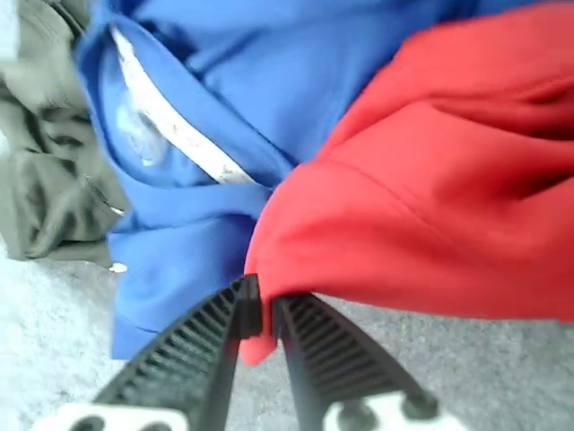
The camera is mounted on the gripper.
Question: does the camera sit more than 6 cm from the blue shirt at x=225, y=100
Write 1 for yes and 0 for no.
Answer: 1

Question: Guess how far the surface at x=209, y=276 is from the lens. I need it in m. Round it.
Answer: That's 0.15 m.

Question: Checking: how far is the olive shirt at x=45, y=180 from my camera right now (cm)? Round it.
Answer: Looks like 22 cm.

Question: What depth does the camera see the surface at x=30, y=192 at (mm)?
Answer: 217 mm.

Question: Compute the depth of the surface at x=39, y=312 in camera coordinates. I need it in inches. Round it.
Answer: Looks like 11 in.

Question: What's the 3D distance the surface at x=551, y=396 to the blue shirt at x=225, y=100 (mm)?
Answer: roughly 195 mm

